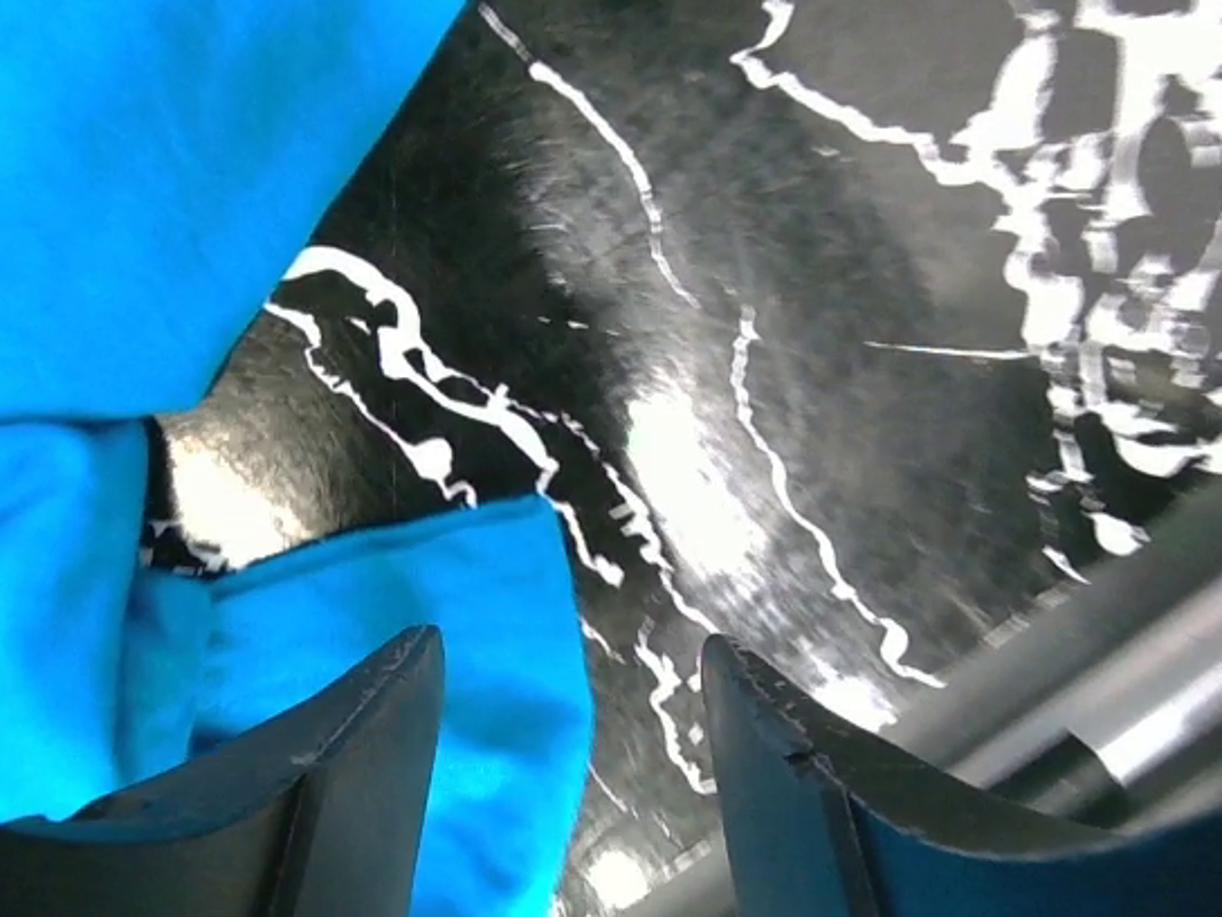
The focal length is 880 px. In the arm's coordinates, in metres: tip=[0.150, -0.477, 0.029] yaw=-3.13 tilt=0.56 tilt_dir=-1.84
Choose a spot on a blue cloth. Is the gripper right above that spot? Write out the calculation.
Blue cloth: pixel (97, 178)
Going straight down, the gripper lands at: (561, 633)
Gap right in the image ~ -0.065 m
Gap up in the image ~ 0.075 m
Image right, in the arm's axes = (cos(yaw), sin(yaw)) = (cos(-3.13), sin(-3.13)) = (-1.000, -0.012)
Image up, in the arm's axes = (-sin(yaw), cos(yaw)) = (0.012, -1.000)
Move = gap right * image right + gap up * image up = -0.065 * (-1.000, -0.012) + 0.075 * (0.012, -1.000) = (0.066, -0.074) m
Goal = tip + move = (0.150, -0.477) + (0.066, -0.074) = (0.216, -0.551) m
Distance to move = sqrt(0.066**2 + (-0.074)**2) = 0.099 m
Lined up (within 0.02 m)? 0.099 >= 0.02, so no
